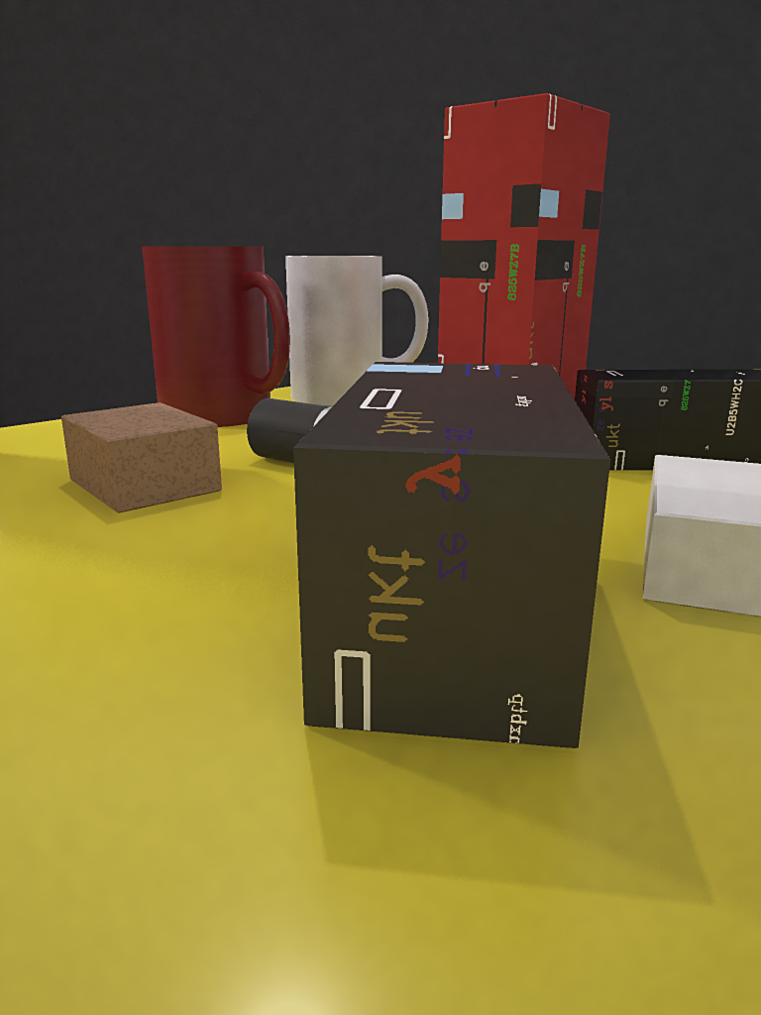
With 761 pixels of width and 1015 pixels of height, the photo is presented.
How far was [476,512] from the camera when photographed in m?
0.155

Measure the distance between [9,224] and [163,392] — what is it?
277.6 centimetres

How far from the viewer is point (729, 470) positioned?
278 mm

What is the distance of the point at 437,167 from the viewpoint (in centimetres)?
296.4

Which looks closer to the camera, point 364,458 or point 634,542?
point 364,458

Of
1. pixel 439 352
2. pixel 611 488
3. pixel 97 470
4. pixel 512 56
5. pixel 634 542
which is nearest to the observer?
pixel 634 542

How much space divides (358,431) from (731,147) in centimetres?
369.9

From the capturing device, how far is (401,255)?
120.16 inches

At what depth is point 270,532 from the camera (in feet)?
0.989

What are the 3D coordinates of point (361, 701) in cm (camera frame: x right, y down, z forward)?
(-0.5, 4.6, 17.4)

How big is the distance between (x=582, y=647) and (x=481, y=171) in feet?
1.035

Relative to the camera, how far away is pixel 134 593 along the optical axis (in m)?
0.248

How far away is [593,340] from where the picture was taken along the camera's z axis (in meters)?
3.333

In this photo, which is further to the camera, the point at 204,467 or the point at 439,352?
the point at 439,352

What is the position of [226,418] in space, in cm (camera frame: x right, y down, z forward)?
(-10.1, -5.8, 47.9)

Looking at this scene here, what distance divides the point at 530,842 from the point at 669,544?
0.403 ft

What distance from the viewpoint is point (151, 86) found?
268.8 centimetres
